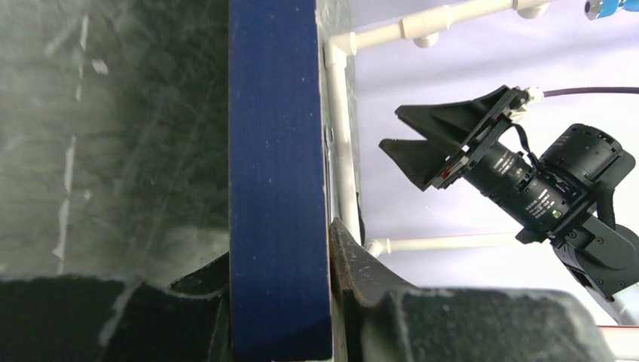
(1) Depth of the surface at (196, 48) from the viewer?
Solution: 8.6 in.
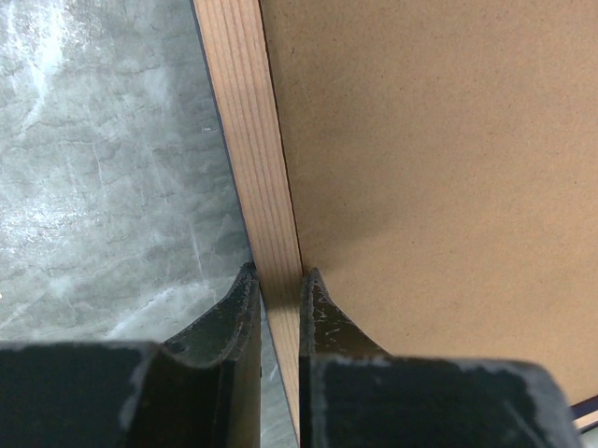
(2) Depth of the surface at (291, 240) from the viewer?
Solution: 5.3 in.
